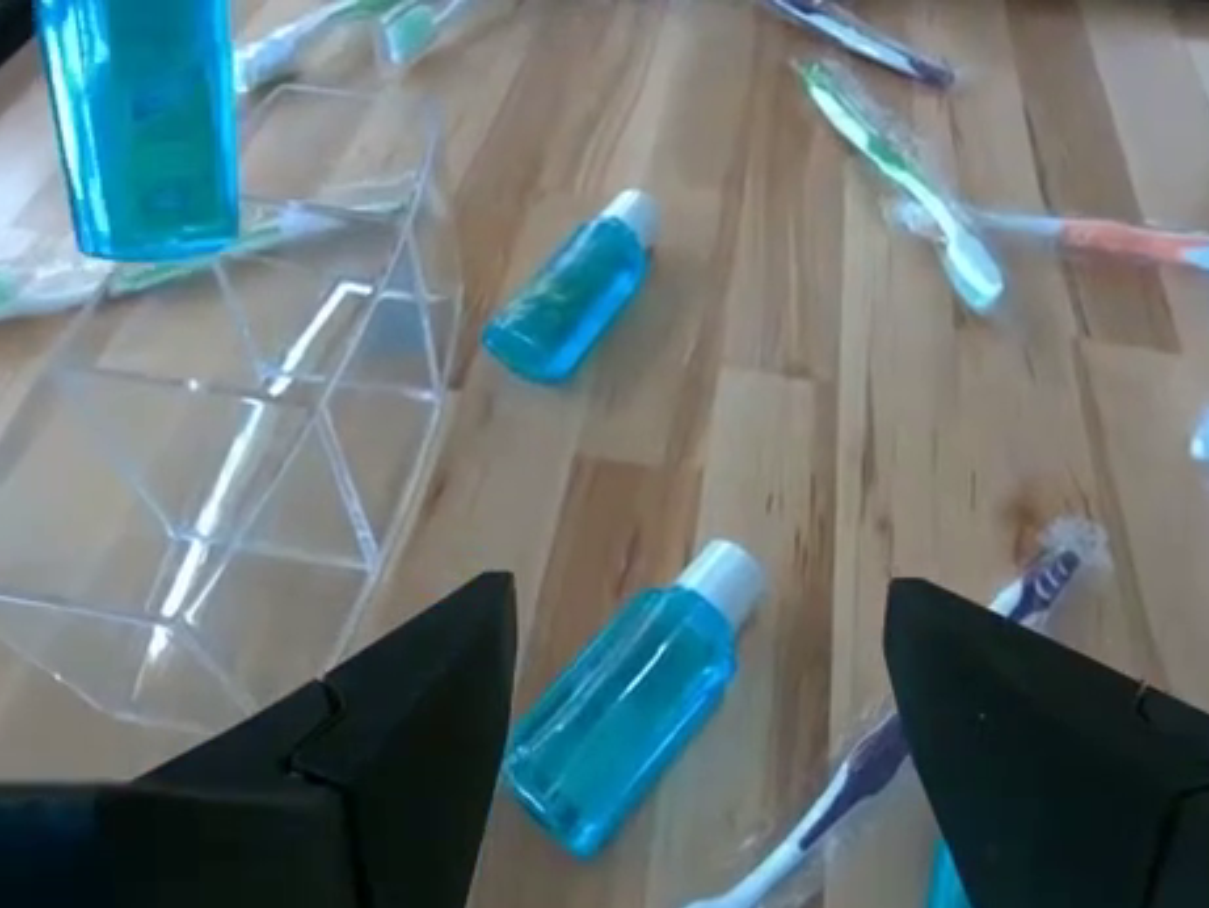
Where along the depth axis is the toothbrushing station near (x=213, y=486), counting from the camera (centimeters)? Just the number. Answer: 28.1
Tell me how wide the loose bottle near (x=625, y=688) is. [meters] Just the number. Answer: 0.037
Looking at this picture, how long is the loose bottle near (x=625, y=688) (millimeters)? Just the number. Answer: 96
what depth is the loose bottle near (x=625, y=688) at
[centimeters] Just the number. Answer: 22.9
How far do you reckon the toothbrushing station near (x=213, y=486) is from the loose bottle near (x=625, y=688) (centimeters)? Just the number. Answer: 15.6
